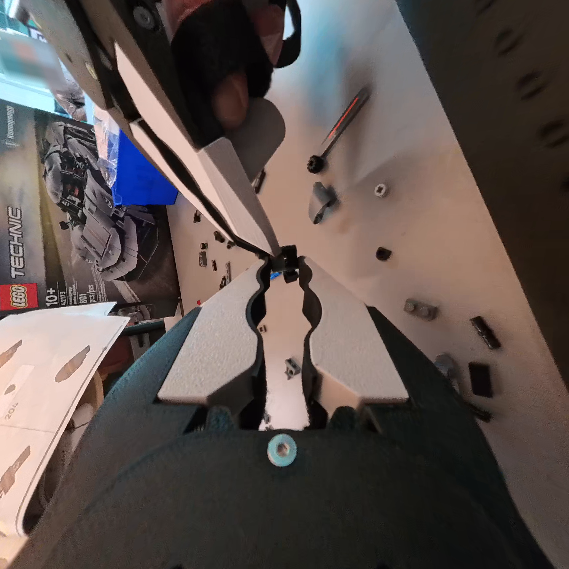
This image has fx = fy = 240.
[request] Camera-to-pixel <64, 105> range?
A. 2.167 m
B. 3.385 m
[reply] A
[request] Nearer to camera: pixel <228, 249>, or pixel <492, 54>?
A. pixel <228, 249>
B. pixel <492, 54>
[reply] B
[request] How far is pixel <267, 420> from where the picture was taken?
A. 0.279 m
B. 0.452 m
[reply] A
